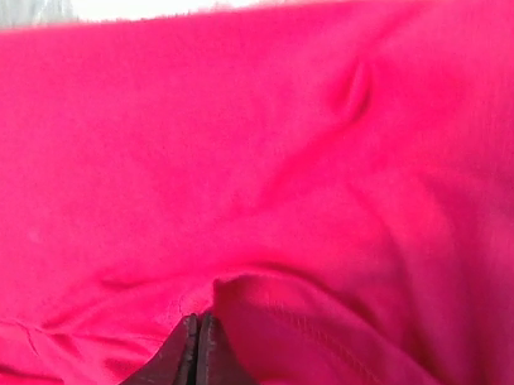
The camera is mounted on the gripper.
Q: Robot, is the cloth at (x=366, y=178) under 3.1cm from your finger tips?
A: no
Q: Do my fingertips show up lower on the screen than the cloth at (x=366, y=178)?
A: yes
